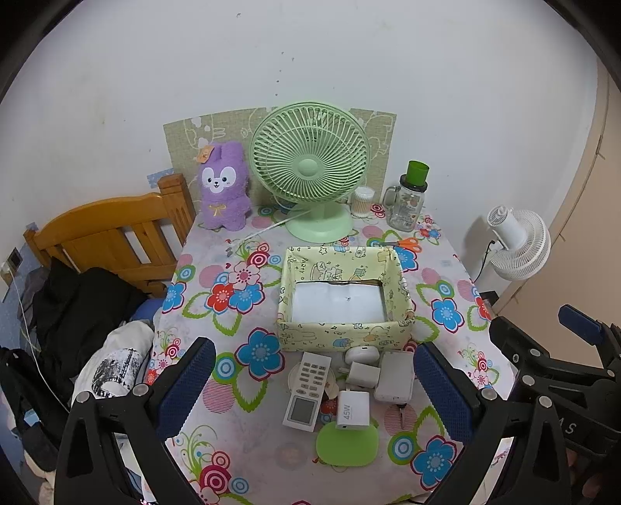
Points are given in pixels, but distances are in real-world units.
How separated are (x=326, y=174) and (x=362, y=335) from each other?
0.884 ft

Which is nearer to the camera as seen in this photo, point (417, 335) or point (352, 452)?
point (352, 452)

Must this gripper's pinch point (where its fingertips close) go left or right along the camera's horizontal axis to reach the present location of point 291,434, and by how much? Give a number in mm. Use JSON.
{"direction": "left", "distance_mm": 31}

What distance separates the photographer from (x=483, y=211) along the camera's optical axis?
2.461 ft

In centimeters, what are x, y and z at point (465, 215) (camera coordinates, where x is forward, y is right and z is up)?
(76.0, 58.2, 21.2)

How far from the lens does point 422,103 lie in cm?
46.2

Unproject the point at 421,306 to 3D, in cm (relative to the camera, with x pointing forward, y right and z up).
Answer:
(44.5, 22.0, -7.2)

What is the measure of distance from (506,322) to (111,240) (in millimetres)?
977

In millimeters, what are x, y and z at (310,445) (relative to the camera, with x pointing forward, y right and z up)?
(279, -3, -252)

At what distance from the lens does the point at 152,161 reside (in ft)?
1.62

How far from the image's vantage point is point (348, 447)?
0.891ft

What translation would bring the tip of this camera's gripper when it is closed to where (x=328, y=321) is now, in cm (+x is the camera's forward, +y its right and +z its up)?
(28.5, 2.7, -5.5)

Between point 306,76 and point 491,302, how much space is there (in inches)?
64.62

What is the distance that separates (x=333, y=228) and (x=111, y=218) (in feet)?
2.29

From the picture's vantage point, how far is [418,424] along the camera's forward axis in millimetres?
293

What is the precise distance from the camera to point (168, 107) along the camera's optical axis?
397 millimetres

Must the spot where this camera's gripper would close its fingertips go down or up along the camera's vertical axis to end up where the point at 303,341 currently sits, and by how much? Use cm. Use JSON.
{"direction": "down", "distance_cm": 6.8}

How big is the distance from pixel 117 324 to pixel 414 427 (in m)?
0.90

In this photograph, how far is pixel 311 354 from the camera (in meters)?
0.35

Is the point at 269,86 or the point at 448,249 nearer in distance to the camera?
the point at 269,86

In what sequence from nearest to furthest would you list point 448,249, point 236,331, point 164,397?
1. point 164,397
2. point 236,331
3. point 448,249

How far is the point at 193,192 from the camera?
59.3cm

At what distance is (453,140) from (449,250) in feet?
1.11

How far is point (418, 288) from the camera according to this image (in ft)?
1.56

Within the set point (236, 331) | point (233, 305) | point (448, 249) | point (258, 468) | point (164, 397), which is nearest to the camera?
point (164, 397)

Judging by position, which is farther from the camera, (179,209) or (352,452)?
(179,209)

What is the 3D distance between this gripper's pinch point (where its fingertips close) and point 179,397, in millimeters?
79
